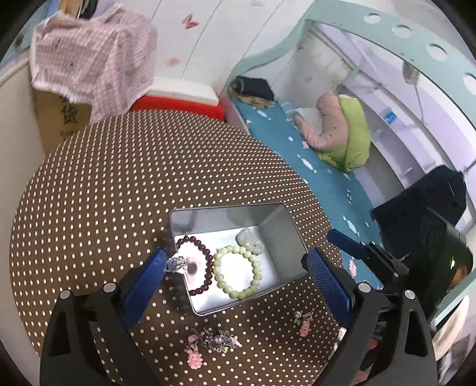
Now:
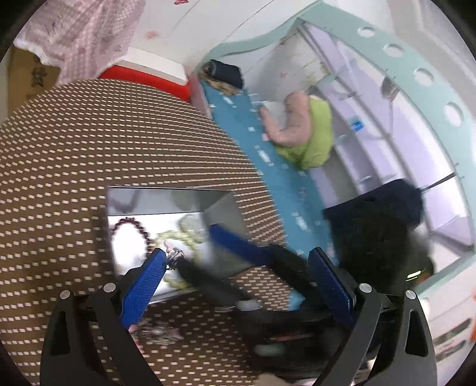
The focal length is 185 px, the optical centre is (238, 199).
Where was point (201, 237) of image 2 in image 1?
[258, 249]
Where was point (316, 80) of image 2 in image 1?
[342, 78]
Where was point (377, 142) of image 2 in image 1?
[412, 131]
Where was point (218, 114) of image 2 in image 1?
[255, 128]
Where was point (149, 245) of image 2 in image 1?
[210, 261]
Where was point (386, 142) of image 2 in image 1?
[420, 129]
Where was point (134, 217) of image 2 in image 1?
[193, 236]
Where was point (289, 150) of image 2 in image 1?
[330, 154]
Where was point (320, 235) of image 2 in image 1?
[370, 236]
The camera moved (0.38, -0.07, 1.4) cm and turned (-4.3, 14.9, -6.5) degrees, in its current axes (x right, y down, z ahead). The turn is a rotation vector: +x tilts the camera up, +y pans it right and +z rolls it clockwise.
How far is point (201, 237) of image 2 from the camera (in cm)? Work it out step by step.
Same point in image 1: (258, 249)
Lens distortion: small
Corrected for the turn = (258, 249) rotated by (4.3, -14.9, 6.5) degrees = (205, 234)
Shift in x = 205 - 201 = 4 px, too small to triangulate
Estimated depth ≈ 23.5 cm
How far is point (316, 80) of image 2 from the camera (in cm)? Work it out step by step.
Same point in image 1: (342, 78)
Lens distortion: too large to triangulate
Estimated depth ≈ 162.5 cm
